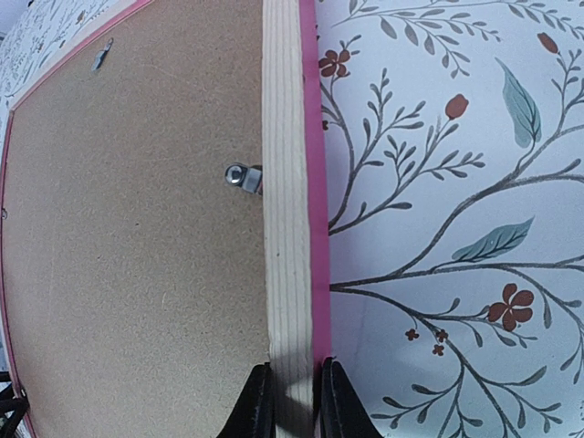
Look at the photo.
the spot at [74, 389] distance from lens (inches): 6.0
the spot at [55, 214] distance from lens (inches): 6.3
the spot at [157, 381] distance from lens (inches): 4.7
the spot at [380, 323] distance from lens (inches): 3.8
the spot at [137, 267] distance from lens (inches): 5.0
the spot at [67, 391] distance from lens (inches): 6.2
